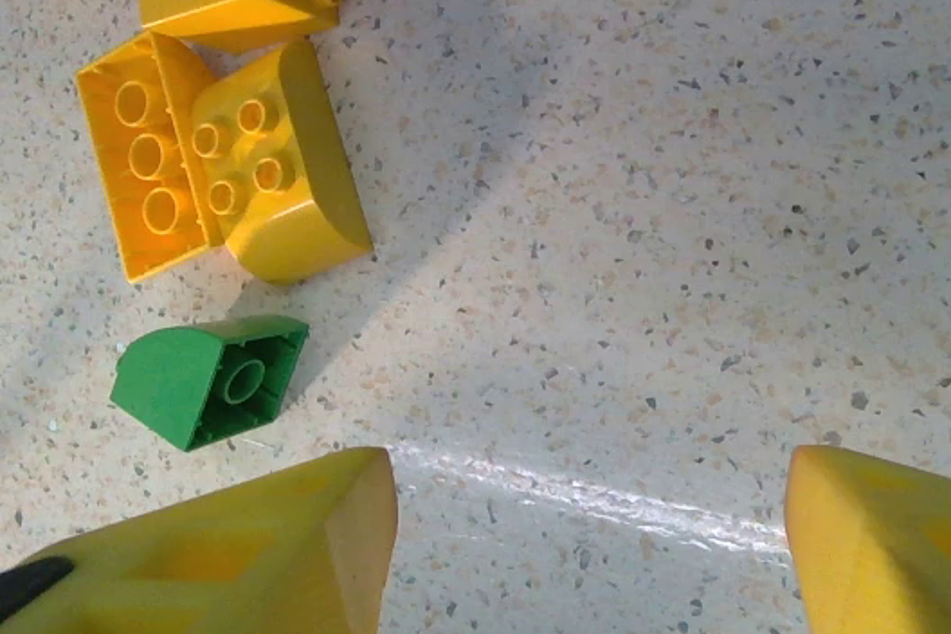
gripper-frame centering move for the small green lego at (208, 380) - Left 9.3cm and down 3.9cm
